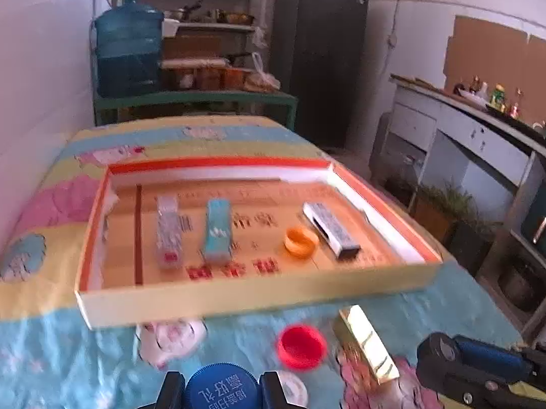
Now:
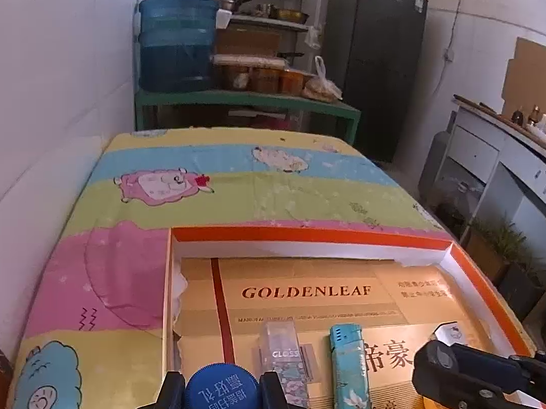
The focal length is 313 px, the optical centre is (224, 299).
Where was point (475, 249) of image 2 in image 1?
[424, 213]
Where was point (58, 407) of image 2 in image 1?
[29, 262]
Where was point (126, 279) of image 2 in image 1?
[79, 201]
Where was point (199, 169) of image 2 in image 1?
[138, 143]
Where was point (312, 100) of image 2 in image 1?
[252, 92]
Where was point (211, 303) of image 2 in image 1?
[132, 204]
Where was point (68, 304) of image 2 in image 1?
[40, 218]
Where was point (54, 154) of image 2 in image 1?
[31, 137]
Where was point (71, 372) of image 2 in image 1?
[39, 246]
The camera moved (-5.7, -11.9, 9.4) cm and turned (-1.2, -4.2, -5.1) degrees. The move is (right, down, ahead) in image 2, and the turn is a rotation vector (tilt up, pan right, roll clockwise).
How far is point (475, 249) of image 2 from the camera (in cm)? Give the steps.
Match in image 1: (424, 213)
Lens distortion: too large to triangulate
Depth by eye ~ 103.6 cm
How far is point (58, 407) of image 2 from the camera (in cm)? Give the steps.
Match in image 1: (29, 262)
Lens distortion: too large to triangulate
Depth by eye ~ 16.2 cm
